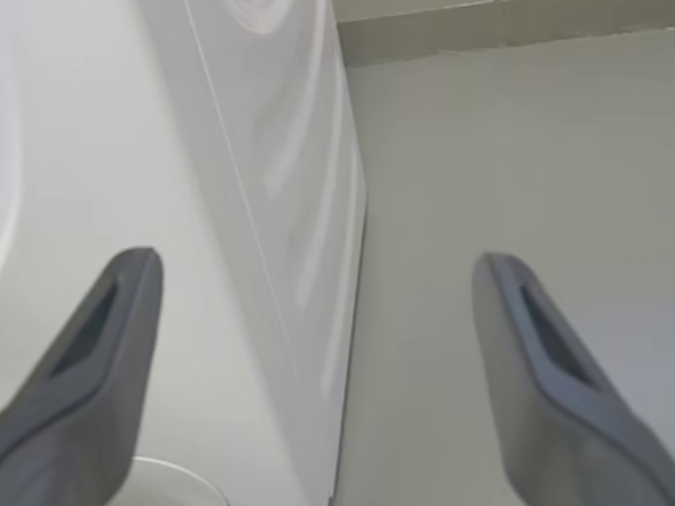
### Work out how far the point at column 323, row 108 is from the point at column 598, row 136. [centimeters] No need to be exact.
Straight line: 38 centimeters.

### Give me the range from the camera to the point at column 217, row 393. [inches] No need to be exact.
I'd say 17 inches.

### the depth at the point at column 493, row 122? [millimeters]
The point at column 493, row 122 sits about 925 millimeters away.

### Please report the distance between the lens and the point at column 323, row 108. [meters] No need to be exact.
Close to 0.62 meters.

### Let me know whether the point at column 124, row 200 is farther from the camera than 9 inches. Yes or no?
yes

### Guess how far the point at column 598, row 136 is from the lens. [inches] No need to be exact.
Estimated at 34 inches.

